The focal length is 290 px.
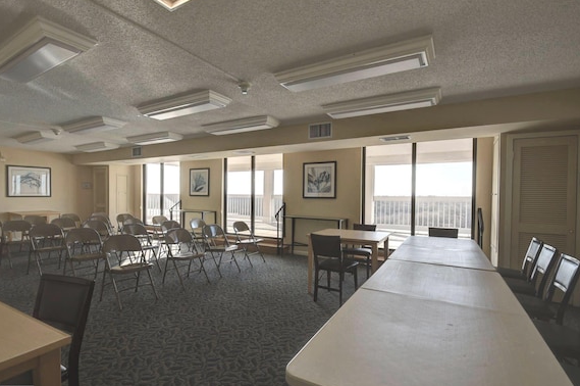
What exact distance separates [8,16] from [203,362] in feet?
9.28

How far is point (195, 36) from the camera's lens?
2158mm

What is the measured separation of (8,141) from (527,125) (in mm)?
9871

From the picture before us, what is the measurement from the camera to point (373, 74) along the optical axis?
255 cm

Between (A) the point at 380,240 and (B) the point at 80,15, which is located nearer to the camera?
(B) the point at 80,15

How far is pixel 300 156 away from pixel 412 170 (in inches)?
95.1

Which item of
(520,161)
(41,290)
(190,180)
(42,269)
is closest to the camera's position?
(41,290)

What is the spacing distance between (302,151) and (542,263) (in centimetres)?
470

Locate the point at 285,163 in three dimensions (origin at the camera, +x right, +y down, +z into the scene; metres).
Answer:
(-0.10, -0.69, 6.84)

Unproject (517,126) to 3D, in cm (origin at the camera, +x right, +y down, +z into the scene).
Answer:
(276, -81, 353)

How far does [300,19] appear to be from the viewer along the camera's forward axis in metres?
1.96

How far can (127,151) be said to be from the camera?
740 cm

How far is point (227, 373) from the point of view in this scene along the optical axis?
220 centimetres

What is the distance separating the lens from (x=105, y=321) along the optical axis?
9.92 ft

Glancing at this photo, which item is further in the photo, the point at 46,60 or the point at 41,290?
the point at 46,60

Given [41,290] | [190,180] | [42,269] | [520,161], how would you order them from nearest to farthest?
[41,290] < [520,161] < [42,269] < [190,180]

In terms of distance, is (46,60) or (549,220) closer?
(46,60)

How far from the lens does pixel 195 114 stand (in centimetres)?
453

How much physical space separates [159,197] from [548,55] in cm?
934

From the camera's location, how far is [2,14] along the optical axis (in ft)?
6.27

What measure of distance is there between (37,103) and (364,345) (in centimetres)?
501

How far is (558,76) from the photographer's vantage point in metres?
2.82

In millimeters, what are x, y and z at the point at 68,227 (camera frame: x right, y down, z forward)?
(-4939, 760, 6478)
